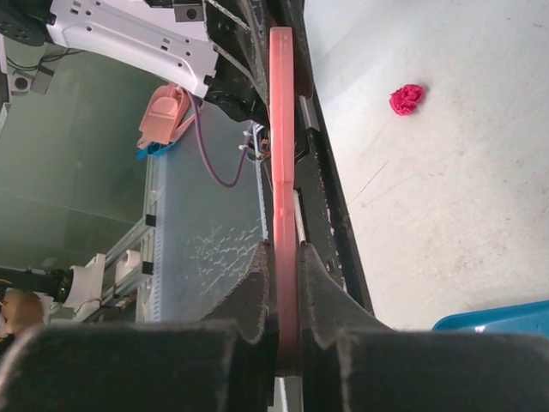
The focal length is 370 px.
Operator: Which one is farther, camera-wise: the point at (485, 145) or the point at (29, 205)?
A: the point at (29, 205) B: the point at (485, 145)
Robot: A
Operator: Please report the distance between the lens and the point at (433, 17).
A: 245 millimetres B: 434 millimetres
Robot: B
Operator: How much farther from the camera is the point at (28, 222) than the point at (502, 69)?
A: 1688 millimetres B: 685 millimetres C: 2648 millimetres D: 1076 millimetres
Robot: D
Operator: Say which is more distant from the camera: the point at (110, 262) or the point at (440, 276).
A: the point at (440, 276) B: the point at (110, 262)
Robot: B
